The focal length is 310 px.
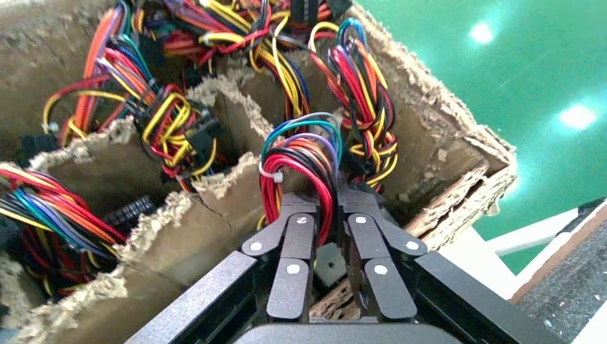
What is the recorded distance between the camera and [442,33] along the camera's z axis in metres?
1.215

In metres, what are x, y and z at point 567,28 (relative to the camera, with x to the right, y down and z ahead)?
(1.063, -0.596, 1.253)

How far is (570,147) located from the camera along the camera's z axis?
1.033m

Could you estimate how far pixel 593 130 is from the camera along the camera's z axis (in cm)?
105.6

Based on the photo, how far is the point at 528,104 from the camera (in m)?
1.088

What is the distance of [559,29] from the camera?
1.246m

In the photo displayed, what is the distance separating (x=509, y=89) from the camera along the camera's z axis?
111.0cm

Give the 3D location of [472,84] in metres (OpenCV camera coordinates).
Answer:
(0.600, -0.325, 1.111)

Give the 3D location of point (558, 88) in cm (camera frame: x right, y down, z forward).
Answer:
(91.8, -31.5, 112.0)

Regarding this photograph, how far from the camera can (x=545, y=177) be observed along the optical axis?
3.293 feet

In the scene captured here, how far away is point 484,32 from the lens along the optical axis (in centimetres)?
122.7

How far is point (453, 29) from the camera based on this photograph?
1225 mm
